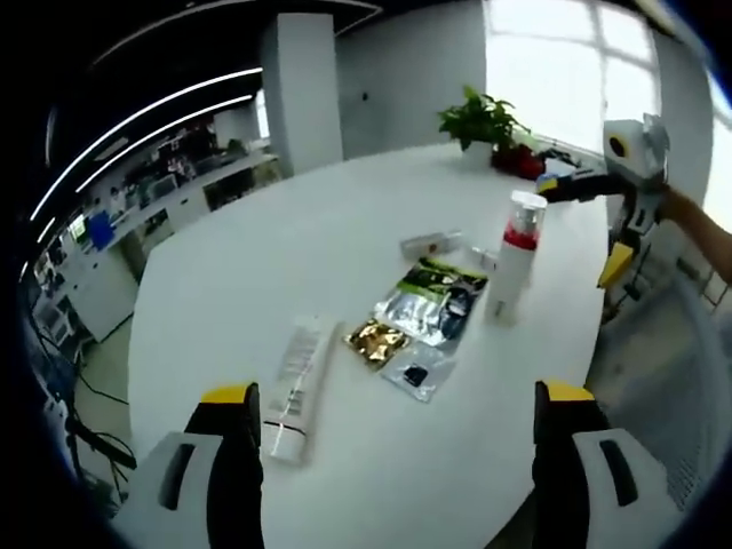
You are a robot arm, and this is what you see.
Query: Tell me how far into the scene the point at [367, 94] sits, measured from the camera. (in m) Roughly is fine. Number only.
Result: 2.42
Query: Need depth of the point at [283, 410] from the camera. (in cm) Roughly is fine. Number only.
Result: 19
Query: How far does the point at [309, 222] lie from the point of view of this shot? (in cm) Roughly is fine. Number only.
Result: 56
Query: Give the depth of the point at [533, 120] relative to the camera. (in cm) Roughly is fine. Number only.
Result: 154
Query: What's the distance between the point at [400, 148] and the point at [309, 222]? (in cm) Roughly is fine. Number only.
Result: 261
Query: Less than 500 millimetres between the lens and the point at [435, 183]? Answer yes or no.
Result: no
